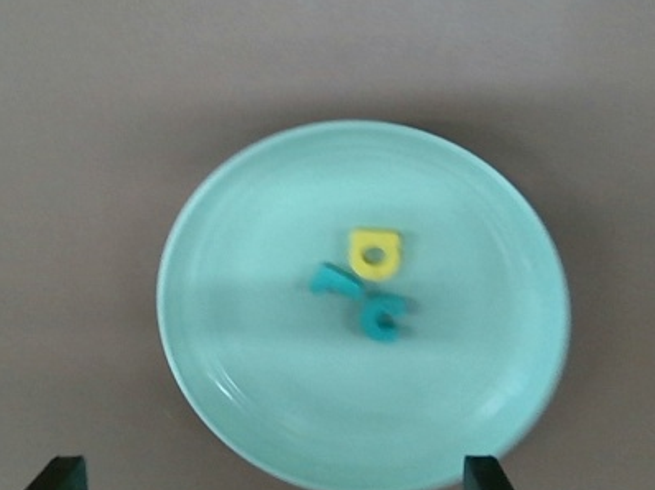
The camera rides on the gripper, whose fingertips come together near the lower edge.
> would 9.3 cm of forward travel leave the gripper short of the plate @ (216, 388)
yes
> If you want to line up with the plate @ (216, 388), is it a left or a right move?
left
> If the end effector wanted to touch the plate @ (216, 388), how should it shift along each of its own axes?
4.3 cm left, then 3.7 cm down, then 16.8 cm forward
